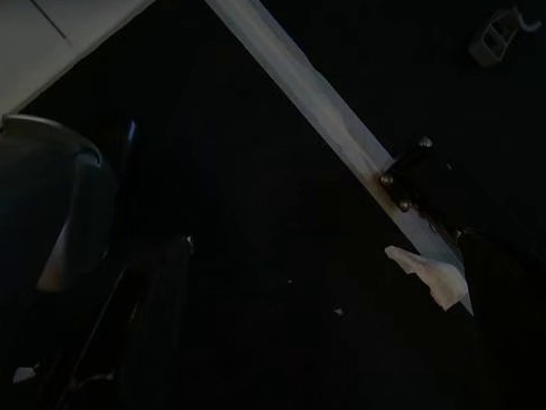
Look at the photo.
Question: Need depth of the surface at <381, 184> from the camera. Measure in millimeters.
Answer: around 407 mm

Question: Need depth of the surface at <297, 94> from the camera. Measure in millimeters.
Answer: around 425 mm

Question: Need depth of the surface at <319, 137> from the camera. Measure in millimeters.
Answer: around 422 mm

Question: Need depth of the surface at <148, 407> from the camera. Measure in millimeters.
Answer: around 78 mm

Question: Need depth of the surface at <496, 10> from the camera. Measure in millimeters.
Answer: around 383 mm

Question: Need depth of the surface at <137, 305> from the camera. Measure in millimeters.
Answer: around 79 mm

